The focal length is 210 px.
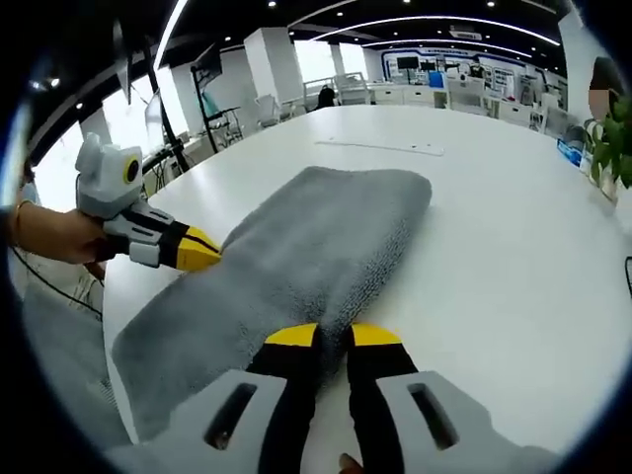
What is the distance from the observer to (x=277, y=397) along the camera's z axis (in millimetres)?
47

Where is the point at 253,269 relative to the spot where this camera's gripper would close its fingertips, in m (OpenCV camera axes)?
(-0.074, -0.023, 0.040)

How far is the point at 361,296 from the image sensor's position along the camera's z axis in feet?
0.405

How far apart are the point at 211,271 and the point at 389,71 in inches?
288.34

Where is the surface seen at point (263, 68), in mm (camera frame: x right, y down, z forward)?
(-1379, -3522, 3364)

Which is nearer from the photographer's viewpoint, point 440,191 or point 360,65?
point 440,191

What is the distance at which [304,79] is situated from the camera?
14.467ft

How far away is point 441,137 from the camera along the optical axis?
15.05 inches

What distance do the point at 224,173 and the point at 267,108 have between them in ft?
10.765

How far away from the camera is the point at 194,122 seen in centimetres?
345.8

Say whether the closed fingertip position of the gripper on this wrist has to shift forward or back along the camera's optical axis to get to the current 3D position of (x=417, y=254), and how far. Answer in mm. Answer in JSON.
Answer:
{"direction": "forward", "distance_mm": 39}

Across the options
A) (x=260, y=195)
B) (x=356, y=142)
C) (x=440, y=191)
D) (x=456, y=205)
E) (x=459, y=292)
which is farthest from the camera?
(x=356, y=142)

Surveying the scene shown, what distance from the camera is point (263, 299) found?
0.467 feet

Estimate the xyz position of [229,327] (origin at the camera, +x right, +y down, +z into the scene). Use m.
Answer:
(-0.070, 0.070, 0.127)

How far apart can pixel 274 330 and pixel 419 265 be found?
4.78 inches

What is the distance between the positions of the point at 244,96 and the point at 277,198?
5.321m

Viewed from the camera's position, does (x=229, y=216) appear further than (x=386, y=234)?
Yes

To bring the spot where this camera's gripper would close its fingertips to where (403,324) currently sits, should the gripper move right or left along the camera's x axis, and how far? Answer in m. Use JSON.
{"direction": "right", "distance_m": 0.041}

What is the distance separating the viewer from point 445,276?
5.66 inches

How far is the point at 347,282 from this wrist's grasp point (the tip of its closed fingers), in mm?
22

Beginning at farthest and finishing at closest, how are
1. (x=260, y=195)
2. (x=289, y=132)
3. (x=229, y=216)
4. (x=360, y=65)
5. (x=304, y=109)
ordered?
1. (x=360, y=65)
2. (x=304, y=109)
3. (x=289, y=132)
4. (x=260, y=195)
5. (x=229, y=216)

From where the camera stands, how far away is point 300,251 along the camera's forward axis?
170mm

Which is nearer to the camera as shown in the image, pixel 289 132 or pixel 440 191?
pixel 440 191

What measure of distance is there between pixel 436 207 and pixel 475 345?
0.152 metres

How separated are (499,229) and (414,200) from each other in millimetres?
103

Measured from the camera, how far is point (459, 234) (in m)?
0.171

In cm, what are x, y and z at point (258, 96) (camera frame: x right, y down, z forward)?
(-158.6, -311.6, 392.2)
